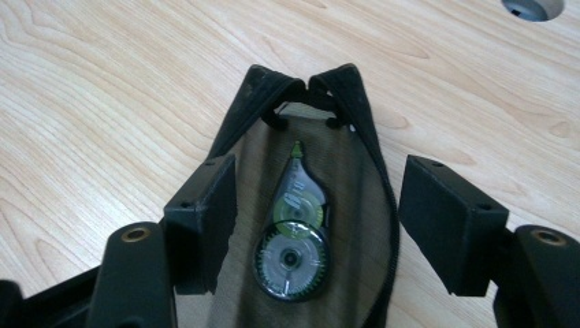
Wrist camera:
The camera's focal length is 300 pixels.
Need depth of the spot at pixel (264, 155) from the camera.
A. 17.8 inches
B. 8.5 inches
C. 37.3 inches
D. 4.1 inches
B
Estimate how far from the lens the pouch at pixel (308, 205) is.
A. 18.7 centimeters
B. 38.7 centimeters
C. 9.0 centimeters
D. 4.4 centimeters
A
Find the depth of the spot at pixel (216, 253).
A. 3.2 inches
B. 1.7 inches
A
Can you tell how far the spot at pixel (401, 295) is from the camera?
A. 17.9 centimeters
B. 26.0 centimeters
A
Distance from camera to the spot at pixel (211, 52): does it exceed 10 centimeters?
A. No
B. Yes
B
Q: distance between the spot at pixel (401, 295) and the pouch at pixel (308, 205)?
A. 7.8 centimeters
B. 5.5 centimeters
A
